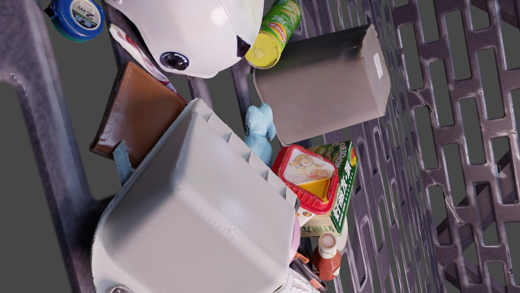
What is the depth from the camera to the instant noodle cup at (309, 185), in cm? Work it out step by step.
Edges: (292, 144), (327, 212)
Actual size across the view ≈ 13.7 cm
Apparent size = √((327 - 292)² + (212 - 144)²) = 76 px
Focal length ≈ 370 px
Distance = focal length × actual size / apparent size = 370 × 13.7 / 76 = 66.7 cm
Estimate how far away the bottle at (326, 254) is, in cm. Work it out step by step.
Edges: (326, 232), (326, 280)
Actual size across the view ≈ 9.8 cm
Apparent size = 280 - 232 = 48 px
Distance = focal length × actual size / apparent size = 370 × 9.8 / 48 = 75.5 cm
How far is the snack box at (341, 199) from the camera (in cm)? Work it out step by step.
Edges: (343, 141), (335, 236)
Actual size across the view ≈ 20.5 cm
Apparent size = √((343 - 335)² + (236 - 141)²) = 95 px
Distance = focal length × actual size / apparent size = 370 × 20.5 / 95 = 79.8 cm
